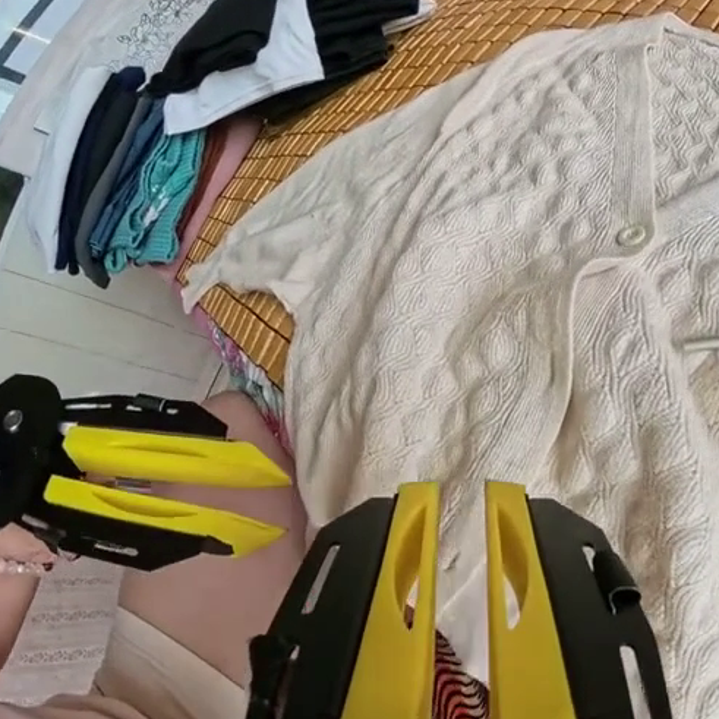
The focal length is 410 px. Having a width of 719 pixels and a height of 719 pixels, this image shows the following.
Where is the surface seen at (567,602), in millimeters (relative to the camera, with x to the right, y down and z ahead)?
(39, 45, 61)

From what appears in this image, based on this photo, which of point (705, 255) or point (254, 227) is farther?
point (254, 227)

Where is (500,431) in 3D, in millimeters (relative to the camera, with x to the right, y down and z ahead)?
(78, 38, 219)

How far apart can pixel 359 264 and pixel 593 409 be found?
0.233 meters

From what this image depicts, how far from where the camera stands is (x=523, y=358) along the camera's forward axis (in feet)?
0.737

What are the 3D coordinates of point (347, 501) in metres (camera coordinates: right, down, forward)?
(-0.011, 0.098, 0.280)

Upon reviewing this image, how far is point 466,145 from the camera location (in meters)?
0.321

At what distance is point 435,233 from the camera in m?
0.307

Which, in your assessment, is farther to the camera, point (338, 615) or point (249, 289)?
point (249, 289)

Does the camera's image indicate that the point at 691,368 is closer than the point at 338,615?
No

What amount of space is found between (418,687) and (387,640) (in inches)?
0.44

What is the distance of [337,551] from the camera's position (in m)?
0.086

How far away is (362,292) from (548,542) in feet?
0.935

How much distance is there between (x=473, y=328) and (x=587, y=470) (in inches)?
4.50

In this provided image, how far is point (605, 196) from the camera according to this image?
0.228m

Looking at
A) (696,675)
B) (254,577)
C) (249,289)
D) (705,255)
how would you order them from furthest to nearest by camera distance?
(249,289)
(254,577)
(705,255)
(696,675)

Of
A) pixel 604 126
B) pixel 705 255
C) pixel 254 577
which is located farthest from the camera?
pixel 254 577

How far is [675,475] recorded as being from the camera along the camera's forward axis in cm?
14.8

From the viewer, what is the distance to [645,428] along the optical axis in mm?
167

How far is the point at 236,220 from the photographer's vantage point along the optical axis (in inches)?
24.18

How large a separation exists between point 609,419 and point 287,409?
258 millimetres

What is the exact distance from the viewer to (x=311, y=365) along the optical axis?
349 millimetres

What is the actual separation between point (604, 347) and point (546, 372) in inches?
1.36
